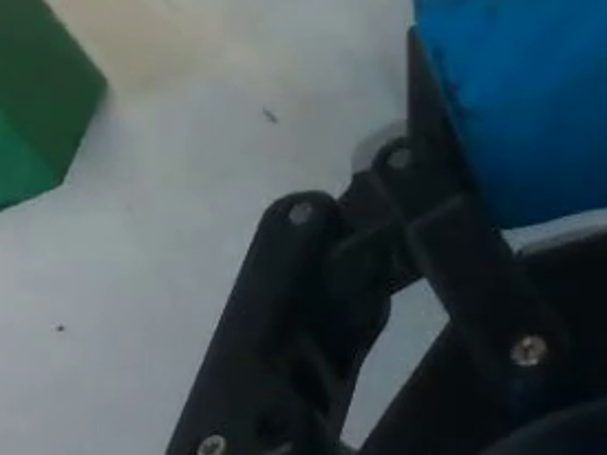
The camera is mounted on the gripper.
### Depth reading at the spot at pixel (239, 91) (centimetres)? Use a full sentence.
From where the picture was taken, the spot at pixel (239, 91) is about 37.2 cm away.

### How far back from the lens is the spot at pixel (248, 135) (centimetres)? Use a full sentence.
From the look of it, the spot at pixel (248, 135) is 38.1 cm from the camera.

### Tell me if the spot at pixel (133, 345) is beyond 22 cm from the camera.
Yes

### Estimate the true distance between the spot at pixel (239, 91) and the spot at pixel (133, 345). Use centimetres. Use a full sentence.
From the spot at pixel (239, 91) to the spot at pixel (133, 345) it is 10.8 cm.

### Is the separation between the spot at pixel (162, 213) and the camera under 90 cm?
Yes

### So how far away from us is the spot at pixel (204, 266) in this picture (centimetres)? Use a full sentence.
The depth of the spot at pixel (204, 266) is 41.3 cm.

